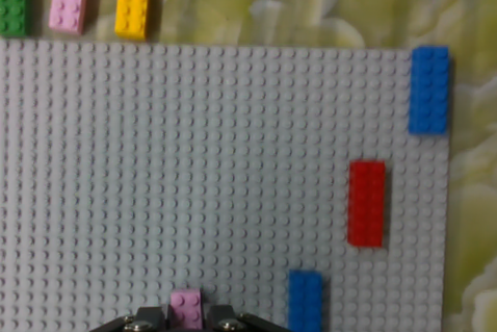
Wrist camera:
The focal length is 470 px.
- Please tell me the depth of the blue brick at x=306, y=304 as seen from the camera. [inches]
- About 9.9 inches.
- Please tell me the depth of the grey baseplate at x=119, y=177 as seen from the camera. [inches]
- About 10.2 inches.
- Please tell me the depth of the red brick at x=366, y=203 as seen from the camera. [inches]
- About 9.9 inches.
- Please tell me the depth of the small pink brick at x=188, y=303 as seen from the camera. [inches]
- About 9.7 inches.
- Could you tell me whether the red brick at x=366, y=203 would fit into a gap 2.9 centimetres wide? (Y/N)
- Y.
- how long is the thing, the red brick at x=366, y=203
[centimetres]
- Estimated 4.5 centimetres.
